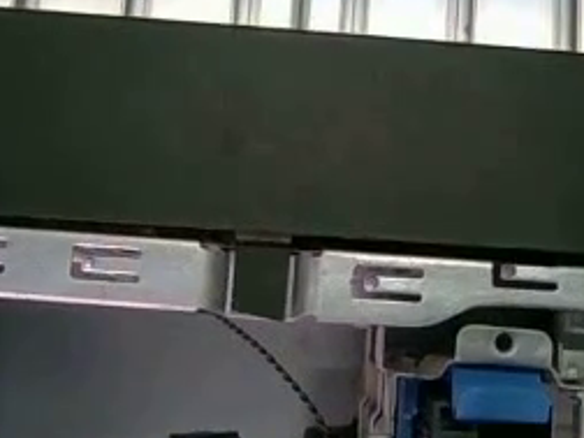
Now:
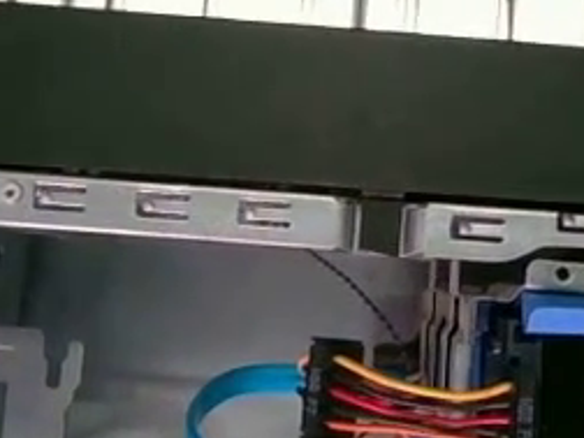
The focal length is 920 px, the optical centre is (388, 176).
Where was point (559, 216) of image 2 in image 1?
[495, 267]
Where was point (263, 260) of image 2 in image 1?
[182, 331]
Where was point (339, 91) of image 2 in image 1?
[209, 103]
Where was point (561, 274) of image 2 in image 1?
[503, 343]
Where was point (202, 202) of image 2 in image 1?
[24, 249]
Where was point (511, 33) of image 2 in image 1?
hidden
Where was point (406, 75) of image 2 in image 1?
[296, 83]
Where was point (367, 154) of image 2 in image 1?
[243, 184]
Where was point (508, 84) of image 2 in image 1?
[428, 95]
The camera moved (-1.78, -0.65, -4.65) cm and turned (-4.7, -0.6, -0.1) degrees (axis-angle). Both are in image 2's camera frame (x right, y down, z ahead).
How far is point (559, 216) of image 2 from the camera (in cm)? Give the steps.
Same point in image 1: (495, 267)
Lens distortion: small
Corrected for the turn = (495, 267) rotated by (4.7, 0.6, 0.1) degrees = (504, 191)
Parallax in x = 504 - 559 = -55 px
Pixels from centre = 504 - 388 = 116 px
Depth = (focal length · move right - pixels from centre · move ahead) / parallax = (920 · (-1.78) - 116 · (-4.65)) / (-55) = (-1637.6 - (-539.4)) / (-55) = -1098.2 / (-55) = 20.0 cm
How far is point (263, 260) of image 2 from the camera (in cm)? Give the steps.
Same point in image 1: (182, 331)
Lens distortion: small
Corrected for the turn = (182, 331) rotated by (4.7, 0.6, 0.1) degrees = (194, 254)
Parallax in x = 194 - 263 = -69 px
Pixels from centre = 194 - 388 = -194 px
Depth = (focal length · move right - pixels from centre · move ahead) / parallax = (920 · (-1.78) - (-194) · (-4.65)) / (-69) = (-1637.6 - 902.1) / (-69) = -2539.7 / (-69) = 36.8 cm
